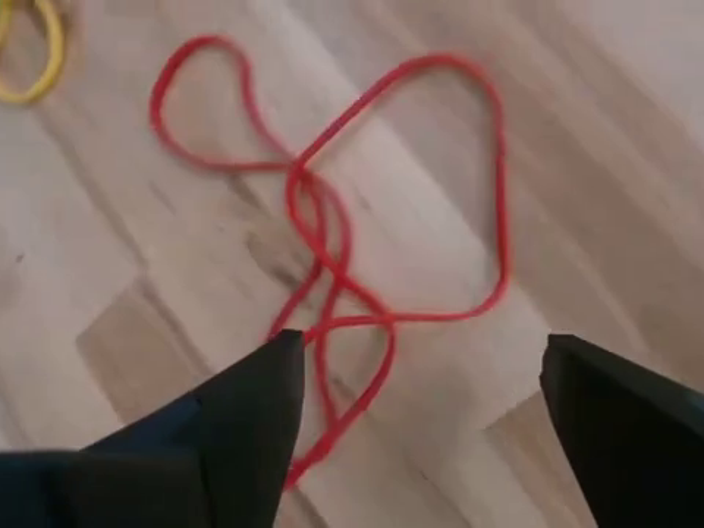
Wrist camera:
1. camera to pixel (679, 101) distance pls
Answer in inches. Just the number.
4.0
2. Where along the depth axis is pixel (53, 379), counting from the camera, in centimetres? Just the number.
17.3
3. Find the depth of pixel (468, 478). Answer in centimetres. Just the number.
12.0
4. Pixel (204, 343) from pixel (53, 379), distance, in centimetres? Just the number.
6.5
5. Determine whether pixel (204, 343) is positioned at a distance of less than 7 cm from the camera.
no
